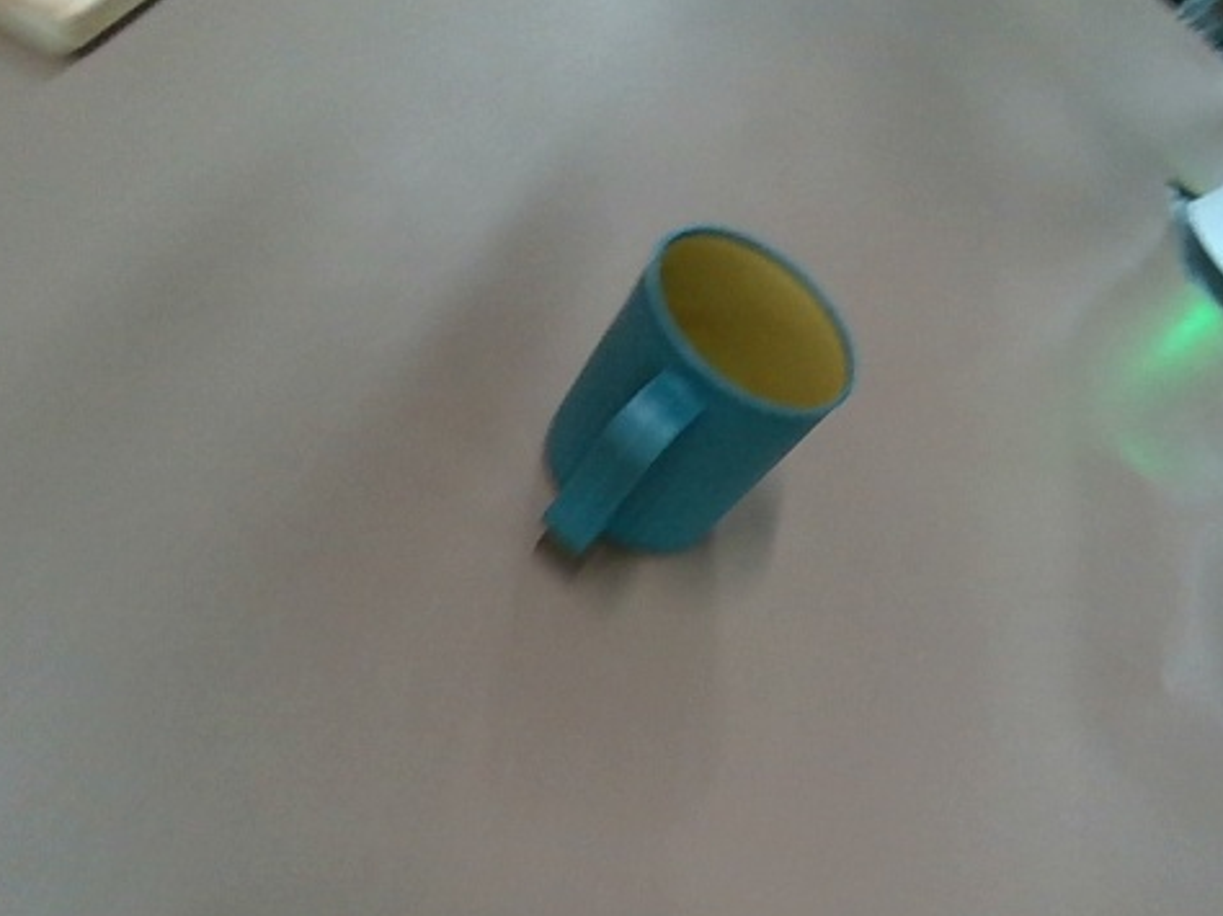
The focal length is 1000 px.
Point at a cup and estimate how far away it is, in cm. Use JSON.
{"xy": [723, 419], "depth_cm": 31.6}
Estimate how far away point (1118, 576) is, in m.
0.560
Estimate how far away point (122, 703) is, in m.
0.263
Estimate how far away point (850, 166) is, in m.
0.639
